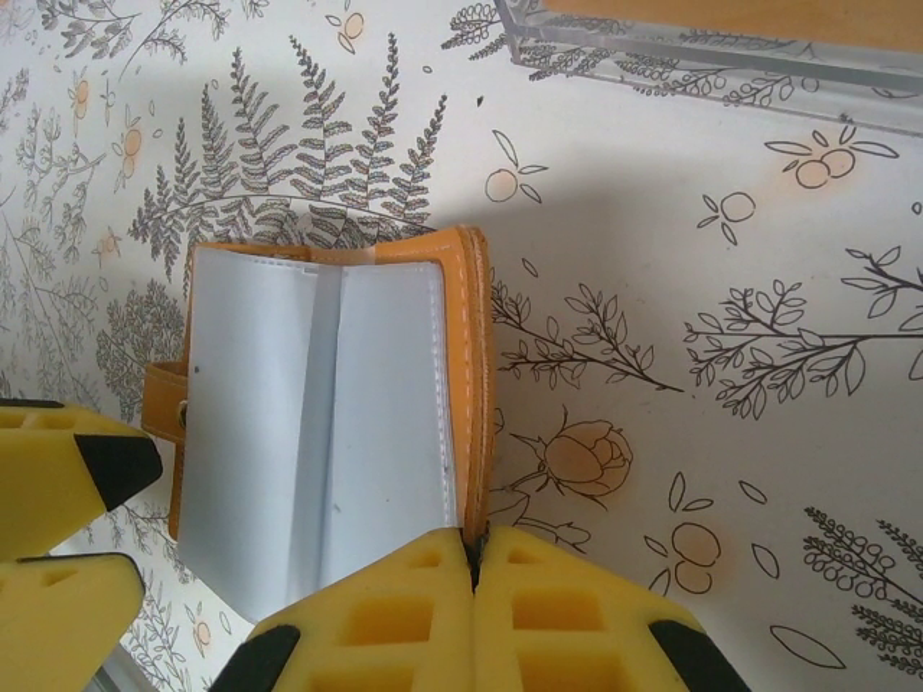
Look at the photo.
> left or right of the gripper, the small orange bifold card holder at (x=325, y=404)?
left
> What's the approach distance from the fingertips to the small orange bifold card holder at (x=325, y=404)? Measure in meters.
0.046
